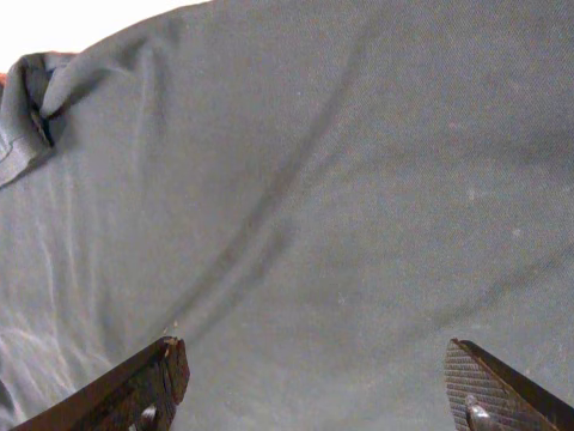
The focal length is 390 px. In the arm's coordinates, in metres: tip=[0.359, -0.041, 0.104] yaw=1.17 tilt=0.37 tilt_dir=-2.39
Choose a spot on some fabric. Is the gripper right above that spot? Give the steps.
Fabric: at (317, 186)
Going straight down, the gripper lands at: (392, 224)
Offset right in the image ≈ -0.041 m
Offset up in the image ≈ 0.017 m
Image right, in the arm's axes = (cos(yaw), sin(yaw)) = (cos(1.17), sin(1.17)) = (0.390, 0.921)
Image up, in the arm's axes = (-sin(yaw), cos(yaw)) = (-0.921, 0.390)
Move = offset right × image right + offset up × image up = -0.041 × (0.390, 0.921) + 0.017 × (-0.921, 0.390) = (-0.032, -0.031) m
Goal = tip + move = (0.359, -0.041) + (-0.032, -0.031) = (0.327, -0.072) m
Distance to move = √((-0.032)² + (-0.031)²) = 0.045 m
Lined up (within 0.02 m)? 0.045 ≥ 0.02, so no
